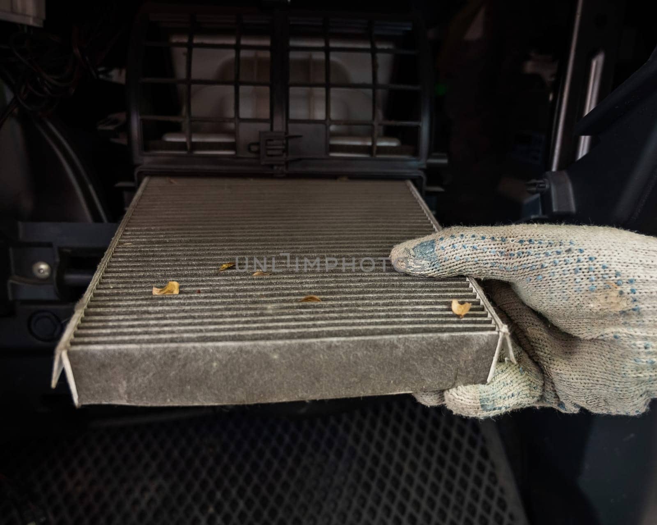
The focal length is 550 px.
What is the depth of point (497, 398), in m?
0.296
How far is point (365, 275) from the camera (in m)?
0.302
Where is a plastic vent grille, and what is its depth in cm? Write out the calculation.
Location: (281, 87)
Opposite edges: (129, 82), (431, 95)
Size in the image = √((431 - 129)² + (95 - 82)²) = 302 px
Physical size ≈ 24.5 cm
Distance from the camera = focal length · physical size / size in the image = 550 · 24.5 / 302 = 44.6 cm
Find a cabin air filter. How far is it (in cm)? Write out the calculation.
Location: (270, 297)
Opposite edges: (76, 307), (483, 297)
Size in the image = √((483 - 76)² + (307 - 297)²) = 407 px
Physical size ≈ 20.5 cm
Distance from the camera = focal length · physical size / size in the image = 550 · 20.5 / 407 = 27.7 cm
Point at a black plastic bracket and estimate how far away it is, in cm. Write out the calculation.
Location: (274, 147)
Opposite edges: (268, 165), (280, 131)
Size in the image = √((280 - 268)² + (165 - 131)²) = 36 px
Physical size ≈ 2.7 cm
Distance from the camera = focal length · physical size / size in the image = 550 · 2.7 / 36 = 41.2 cm
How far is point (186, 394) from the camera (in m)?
0.259
